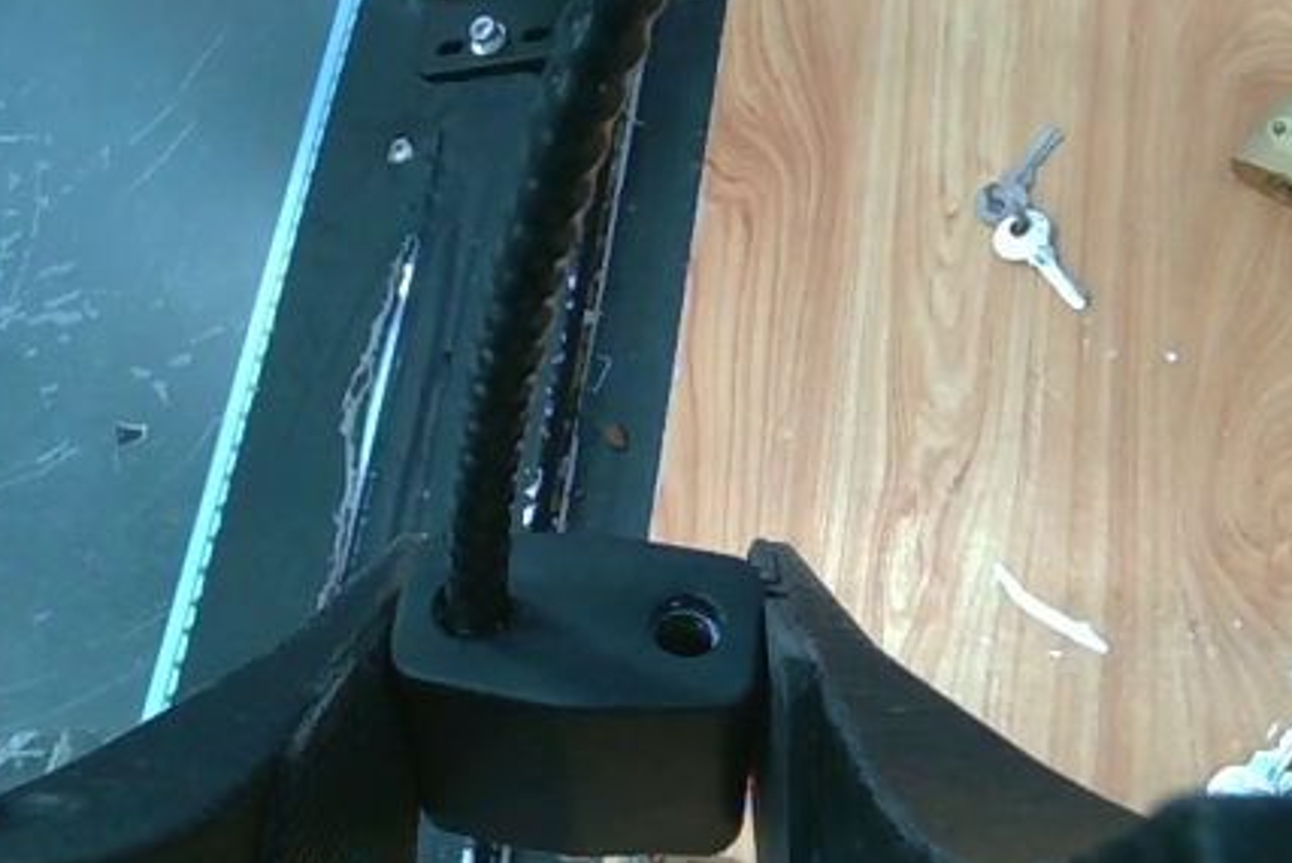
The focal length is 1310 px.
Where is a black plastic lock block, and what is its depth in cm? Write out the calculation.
Pixel: (579, 716)
Endpoints: (577, 534), (577, 855)
Apparent size = 855 - 534 = 321 px
Physical size ~ 3.0 cm
Depth = focal length * physical size / apparent size = 1310 * 3.0 / 321 = 12.2 cm
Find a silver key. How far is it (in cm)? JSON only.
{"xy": [1024, 237], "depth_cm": 36.0}
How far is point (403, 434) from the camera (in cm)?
42.1
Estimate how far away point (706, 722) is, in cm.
11.4
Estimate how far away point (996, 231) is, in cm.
36.3
